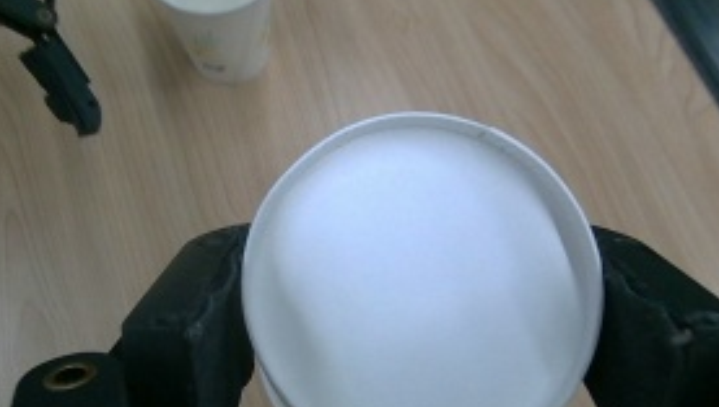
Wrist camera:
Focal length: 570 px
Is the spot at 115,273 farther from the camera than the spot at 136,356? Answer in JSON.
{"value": true}
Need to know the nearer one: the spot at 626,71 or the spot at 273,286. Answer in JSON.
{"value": "spot at 273,286"}
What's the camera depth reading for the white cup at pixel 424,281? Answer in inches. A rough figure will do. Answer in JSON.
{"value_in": 3}
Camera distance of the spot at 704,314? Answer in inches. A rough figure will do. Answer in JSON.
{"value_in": 3}
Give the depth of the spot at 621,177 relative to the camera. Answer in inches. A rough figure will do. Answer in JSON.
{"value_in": 15}
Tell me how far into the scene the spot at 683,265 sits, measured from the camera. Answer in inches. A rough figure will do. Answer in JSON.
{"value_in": 14}
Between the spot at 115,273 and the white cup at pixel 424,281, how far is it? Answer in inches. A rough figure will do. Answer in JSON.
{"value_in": 11}
